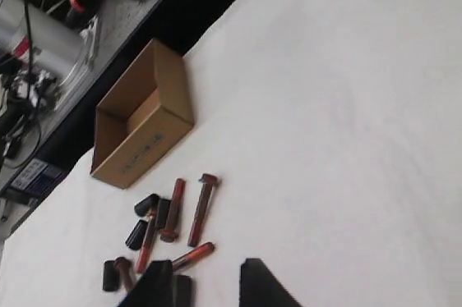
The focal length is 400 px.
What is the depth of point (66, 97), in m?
0.75
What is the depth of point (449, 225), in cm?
21.8
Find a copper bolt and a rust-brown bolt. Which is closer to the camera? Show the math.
Copper bolt: at (210, 180), depth ≈ 37.8 cm
Rust-brown bolt: at (122, 264), depth ≈ 44.6 cm
Comparison: 37.8 < 44.6
Answer: copper bolt
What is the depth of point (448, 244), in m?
0.21
